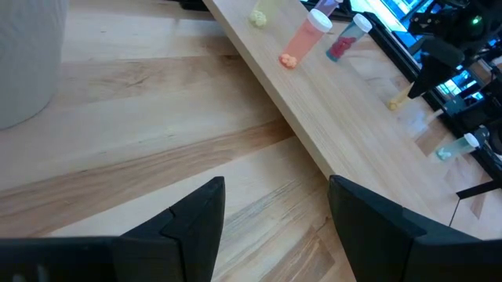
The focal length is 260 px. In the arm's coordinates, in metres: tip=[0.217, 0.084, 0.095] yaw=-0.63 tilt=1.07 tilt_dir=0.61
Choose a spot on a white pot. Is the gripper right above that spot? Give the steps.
White pot: pixel (32, 18)
Spot straight below the gripper: (190, 245)
Error right in the picture ≈ -0.123 m
Error up in the picture ≈ 0.079 m
Picture right, in the arm's axes = (cos(yaw), sin(yaw)) = (cos(-0.63), sin(-0.63)) = (0.808, -0.589)
Picture up, in the arm's axes = (-sin(yaw), cos(yaw)) = (0.589, 0.808)
Move = error right × picture right + error up × picture up = -0.123 × (0.808, -0.589) + 0.079 × (0.589, 0.808) = (-0.053, 0.136) m
Goal = tip + move = (0.217, 0.084) + (-0.053, 0.136) = (0.164, 0.220) m
Length of the move = √((-0.053)² + 0.136²) = 0.146 m
Lined up (within 0.02 m)? 0.146 ≥ 0.02, so no
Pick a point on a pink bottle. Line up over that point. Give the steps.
Pink bottle: pixel (316, 26)
Spot straight below the gripper: (190, 245)
Error right in the picture ≈ 0.063 m
Error up in the picture ≈ 0.192 m
Picture right, in the arm's axes = (cos(yaw), sin(yaw)) = (cos(-0.63), sin(-0.63)) = (0.808, -0.589)
Picture up, in the arm's axes = (-sin(yaw), cos(yaw)) = (0.589, 0.808)
Move = error right × picture right + error up × picture up = 0.063 × (0.808, -0.589) + 0.192 × (0.589, 0.808) = (0.164, 0.118) m
Goal = tip + move = (0.217, 0.084) + (0.164, 0.118) = (0.381, 0.202) m
Length of the move = √(0.164² + 0.118²) = 0.202 m
Lined up to begin with (within 0.02 m)? 0.202 ≥ 0.02, so no
